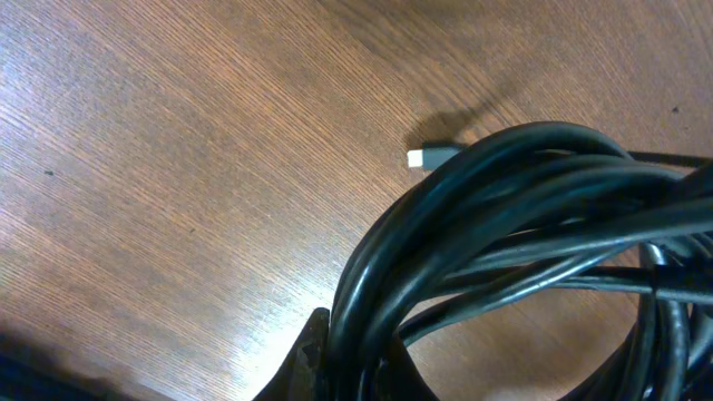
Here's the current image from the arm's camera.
(1) Along the viewing direction, how far away is the spot at pixel column 684, row 38? I need it in m.
Solution: 0.27 m
(2) the spot at pixel column 343, row 79 vs the spot at pixel column 654, row 289, which is further away
Solution: The spot at pixel column 343, row 79
(3) Give me the depth of the spot at pixel column 143, row 236. I need it in m.
Solution: 0.24 m
(4) Depth ordering question: the spot at pixel column 692, row 98 in front of the spot at pixel column 413, row 52 relative to the camera?
Solution: No
(5) The spot at pixel column 413, row 52 is how far from the spot at pixel column 589, row 189? I need it in m.
Solution: 0.20 m
(6) distance camera the spot at pixel column 589, row 189
I need it in m.
Solution: 0.07 m
(7) How far is the spot at pixel column 654, row 289 from the spot at pixel column 143, row 236? I need it in m.
Solution: 0.27 m
